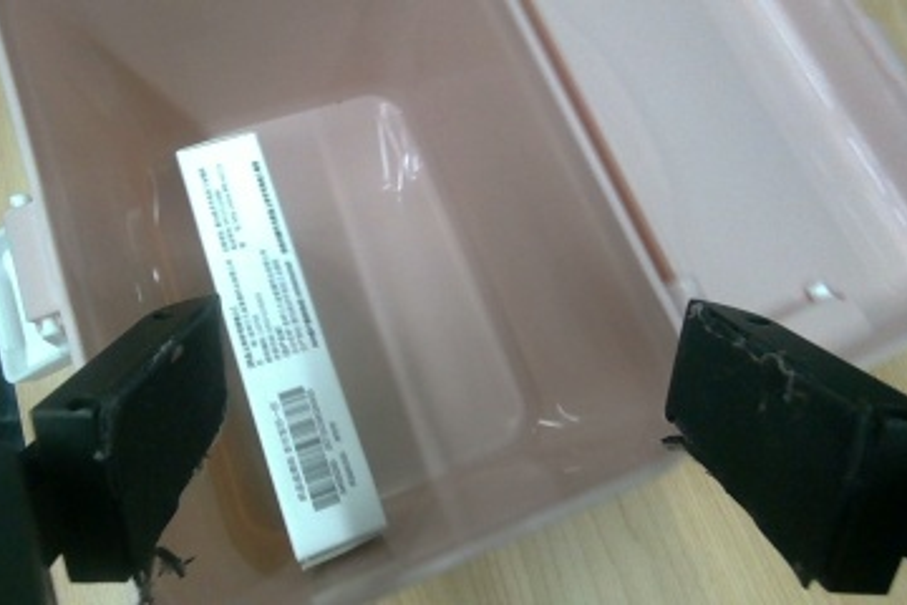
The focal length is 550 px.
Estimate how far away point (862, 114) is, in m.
0.22
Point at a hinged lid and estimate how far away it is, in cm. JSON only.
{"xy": [739, 139], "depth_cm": 21.0}
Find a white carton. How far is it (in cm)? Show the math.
Position in the image: (280, 379)
Opposite edges: (217, 142), (344, 551)
Size in the image = √((344 − 217)² + (551 − 142)²) = 428 px
True size ≈ 14.1 cm
Distance from the camera = focal length × true size ÷ size in the image = 550 × 14.1 ÷ 428 = 18.1 cm
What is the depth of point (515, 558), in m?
0.26
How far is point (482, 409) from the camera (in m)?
0.27
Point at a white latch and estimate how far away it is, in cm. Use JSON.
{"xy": [8, 318], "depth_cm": 16.1}
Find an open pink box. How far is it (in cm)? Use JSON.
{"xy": [616, 215], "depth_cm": 16.3}
